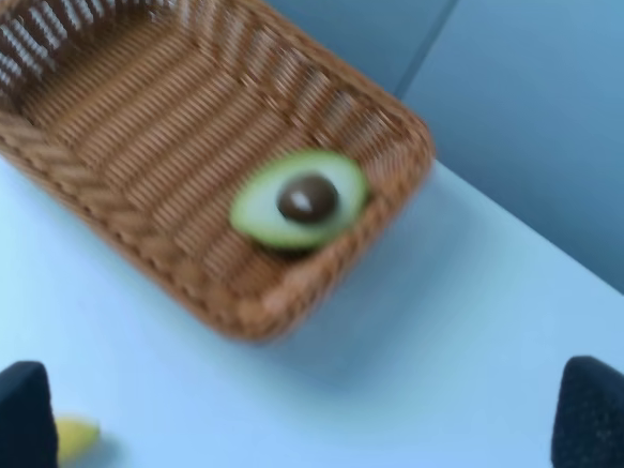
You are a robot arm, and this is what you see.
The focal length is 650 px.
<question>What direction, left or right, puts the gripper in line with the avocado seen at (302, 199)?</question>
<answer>To line up with the avocado seen at (302, 199), the gripper must shift right.</answer>
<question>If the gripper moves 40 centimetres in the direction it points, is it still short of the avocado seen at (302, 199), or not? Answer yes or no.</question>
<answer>No.</answer>
